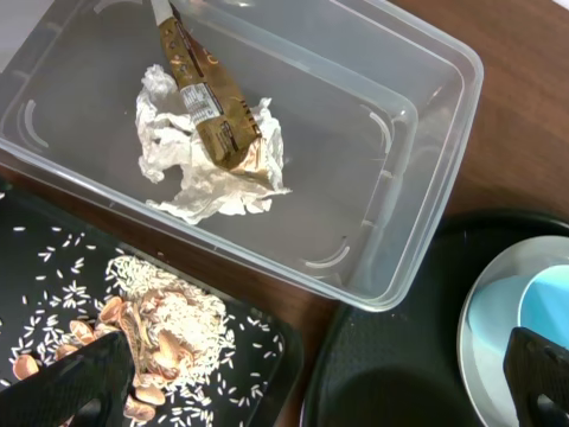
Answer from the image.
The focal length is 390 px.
### Distance of the spot at pixel (550,89) from the lens?
I'd estimate 370 millimetres.

### I want to know how far the spot at pixel (261,108) is from the camera.
About 313 millimetres.

### how about the spot at pixel (551,27), is it farther than 600 millimetres from the camera
Yes or no?
no

### camera to the spot at pixel (454,269) distance pls
321 millimetres or so.

### What is the depth value of the spot at pixel (369,376)?
Estimated at 301 millimetres.

### How far does the camera sit from the spot at pixel (132,93)?
Somewhere near 327 millimetres.

